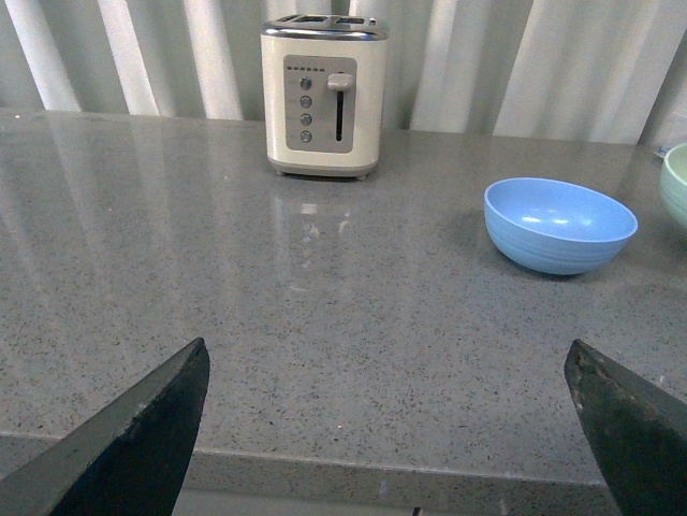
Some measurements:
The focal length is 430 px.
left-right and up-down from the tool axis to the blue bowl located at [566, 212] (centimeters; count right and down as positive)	[23.0, 11.0]
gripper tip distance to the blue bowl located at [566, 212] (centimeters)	42.7
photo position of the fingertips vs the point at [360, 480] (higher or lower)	higher
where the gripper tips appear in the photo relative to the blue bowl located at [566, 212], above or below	below
